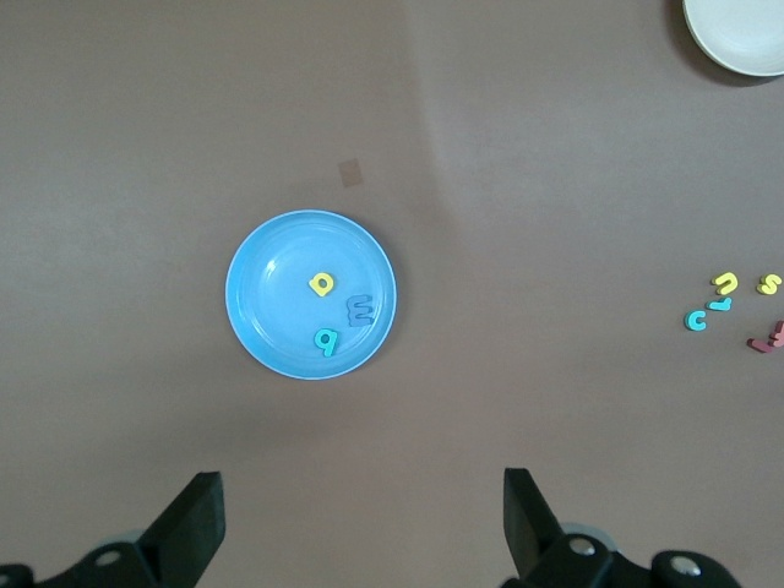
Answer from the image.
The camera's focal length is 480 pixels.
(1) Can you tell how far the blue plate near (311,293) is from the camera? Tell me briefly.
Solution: 22.4 inches.
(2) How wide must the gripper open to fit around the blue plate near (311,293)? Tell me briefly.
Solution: Probably around 7.8 inches.
